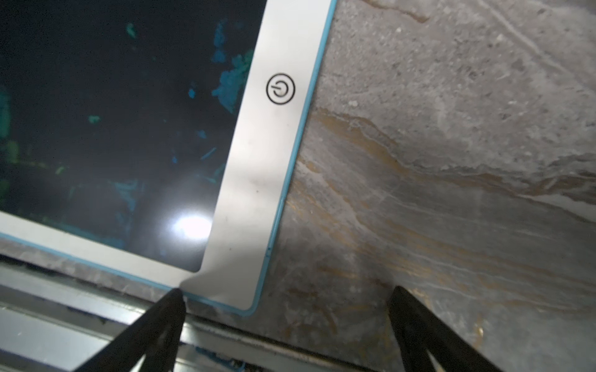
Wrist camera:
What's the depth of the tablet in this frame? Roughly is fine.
roughly 98 mm
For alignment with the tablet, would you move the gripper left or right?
left
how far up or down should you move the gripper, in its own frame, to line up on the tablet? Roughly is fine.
up: 78 mm
